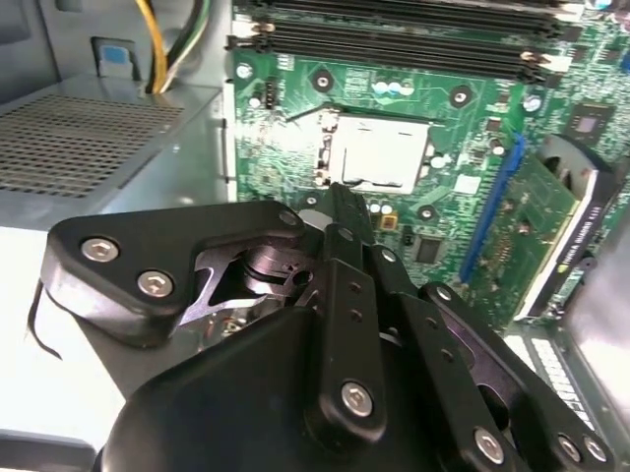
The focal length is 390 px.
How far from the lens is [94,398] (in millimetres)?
68

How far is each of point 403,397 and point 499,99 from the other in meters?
0.190

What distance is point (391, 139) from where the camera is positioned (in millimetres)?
223

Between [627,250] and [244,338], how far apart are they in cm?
27.4

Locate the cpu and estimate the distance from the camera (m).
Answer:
(378, 154), 0.228 m

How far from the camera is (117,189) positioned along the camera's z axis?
0.419ft

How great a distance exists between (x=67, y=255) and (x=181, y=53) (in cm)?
16.5

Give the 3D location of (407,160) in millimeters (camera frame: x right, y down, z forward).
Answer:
(55, -43, 230)

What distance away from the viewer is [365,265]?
12.5 centimetres

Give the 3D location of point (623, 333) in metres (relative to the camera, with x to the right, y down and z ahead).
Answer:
(0.196, 0.063, 0.244)

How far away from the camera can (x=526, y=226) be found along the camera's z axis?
0.198 metres

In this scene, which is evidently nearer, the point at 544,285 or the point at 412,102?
the point at 544,285

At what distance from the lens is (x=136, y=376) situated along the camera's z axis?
2.60 inches

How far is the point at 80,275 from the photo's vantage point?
0.219 ft

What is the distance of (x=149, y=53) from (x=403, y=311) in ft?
0.690

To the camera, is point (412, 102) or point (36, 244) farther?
point (412, 102)

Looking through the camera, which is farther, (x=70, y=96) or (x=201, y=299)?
(x=70, y=96)

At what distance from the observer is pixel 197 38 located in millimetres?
198
